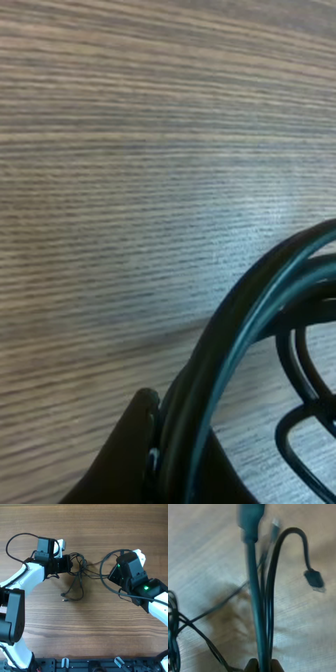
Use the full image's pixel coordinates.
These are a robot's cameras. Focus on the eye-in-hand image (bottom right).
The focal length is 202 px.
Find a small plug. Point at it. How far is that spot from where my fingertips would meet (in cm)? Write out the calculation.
Where the fingertips would meet: at (265, 668), depth ≈ 9.5 cm
Small plug: at (314, 579), depth ≈ 23.0 cm
Forward = object depth - fingertip depth = 23.0 - 9.5 = 13.5 cm
Right of the fingertips ≈ 5.6 cm
Down from the fingertips ≈ -5.1 cm
Distance = √(forward² + right² + down²) = √(13.5² + 5.6² + (-5.1)²) = 15.5 cm
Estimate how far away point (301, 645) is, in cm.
23.2
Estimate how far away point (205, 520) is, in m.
0.319
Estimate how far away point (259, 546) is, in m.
0.268
